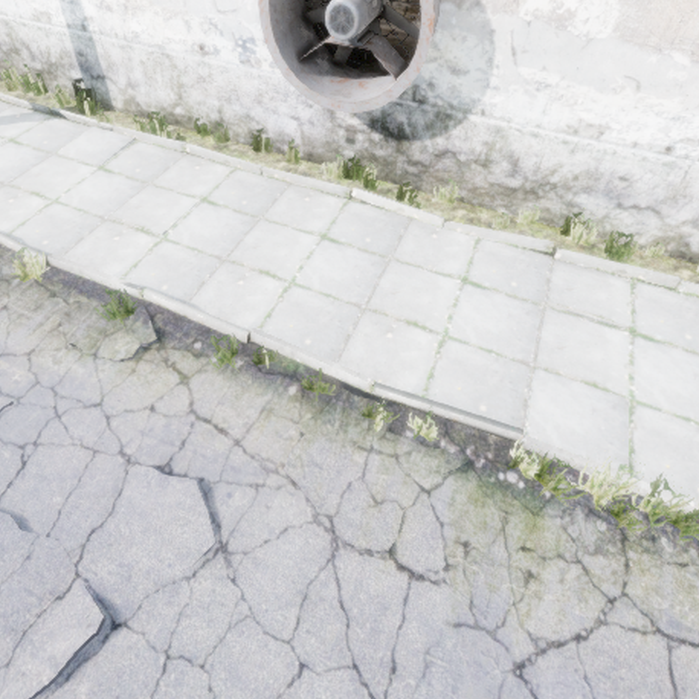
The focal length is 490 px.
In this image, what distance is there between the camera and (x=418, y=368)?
553cm

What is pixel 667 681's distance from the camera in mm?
4059

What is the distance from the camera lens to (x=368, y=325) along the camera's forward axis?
5845 millimetres

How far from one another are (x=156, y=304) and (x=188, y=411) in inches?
62.9

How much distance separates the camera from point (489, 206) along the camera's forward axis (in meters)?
7.39

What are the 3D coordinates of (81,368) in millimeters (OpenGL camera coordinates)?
(-2939, -193, -5143)

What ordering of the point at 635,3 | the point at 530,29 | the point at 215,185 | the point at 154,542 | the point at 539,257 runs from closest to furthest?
the point at 154,542 → the point at 635,3 → the point at 530,29 → the point at 539,257 → the point at 215,185

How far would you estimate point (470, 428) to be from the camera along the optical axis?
515 cm

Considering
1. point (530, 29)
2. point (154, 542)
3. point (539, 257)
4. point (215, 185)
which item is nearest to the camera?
point (154, 542)

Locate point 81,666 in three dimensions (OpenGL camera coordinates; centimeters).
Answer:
(-198, -229, -368)

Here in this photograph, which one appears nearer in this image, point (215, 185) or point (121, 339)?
point (121, 339)

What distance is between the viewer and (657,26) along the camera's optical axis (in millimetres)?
5120

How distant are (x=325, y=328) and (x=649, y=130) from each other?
452cm

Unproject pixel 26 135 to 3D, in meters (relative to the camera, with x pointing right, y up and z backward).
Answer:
(-5.76, 3.82, -7.85)

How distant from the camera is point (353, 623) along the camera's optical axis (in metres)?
4.04

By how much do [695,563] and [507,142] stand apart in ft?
16.5

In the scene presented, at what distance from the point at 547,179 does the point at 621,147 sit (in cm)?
93

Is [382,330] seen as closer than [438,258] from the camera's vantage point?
Yes

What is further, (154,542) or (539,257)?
(539,257)

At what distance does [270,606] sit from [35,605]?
6.02 ft

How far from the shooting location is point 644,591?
4409 millimetres

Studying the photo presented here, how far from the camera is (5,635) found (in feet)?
12.2

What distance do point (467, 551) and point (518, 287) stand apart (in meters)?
3.40
